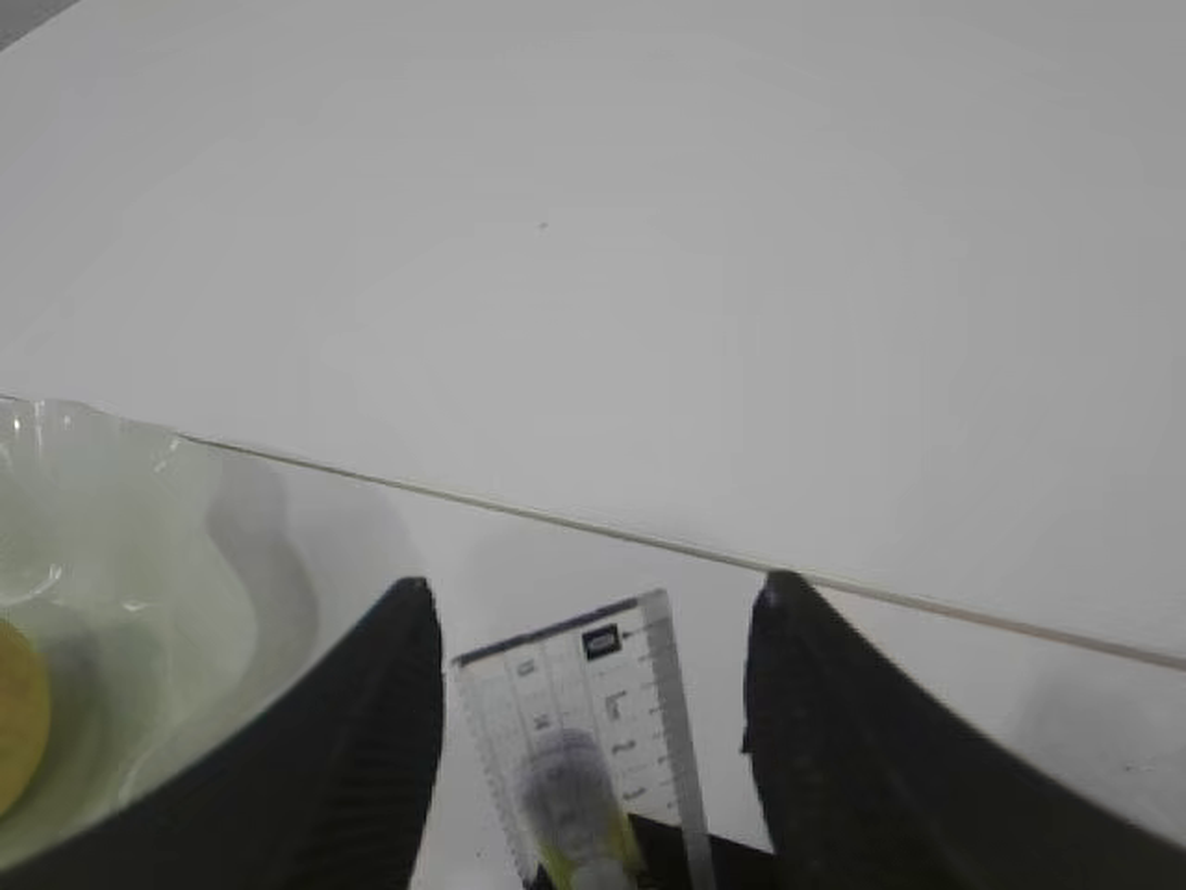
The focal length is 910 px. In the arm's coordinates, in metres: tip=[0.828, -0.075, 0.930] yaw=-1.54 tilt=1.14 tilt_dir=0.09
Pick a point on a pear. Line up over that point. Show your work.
Pear: pixel (15, 712)
Going straight down, the gripper lands at: (599, 647)
Error right in the picture ≈ -0.184 m
Error up in the picture ≈ 0.052 m, after correcting for the viewing angle (in raw pixels, the point is below the landing spot)
Picture right, in the arm's axes = (cos(yaw), sin(yaw)) = (cos(-1.54), sin(-1.54)) = (0.031, -1.000)
Picture up, in the arm's axes = (-sin(yaw), cos(yaw)) = (1.000, 0.031)
Move = error right * picture right + error up * picture up = -0.184 * (0.031, -1.000) + 0.052 * (1.000, 0.031) = (0.046, 0.186) m
Target = tip + move = (0.828, -0.075) + (0.046, 0.186) = (0.874, 0.111) m
Distance to move = sqrt(0.046^2 + 0.186^2) = 0.192 m
Lined up to begin with (within 0.02 m)? 0.192 >= 0.02, so no
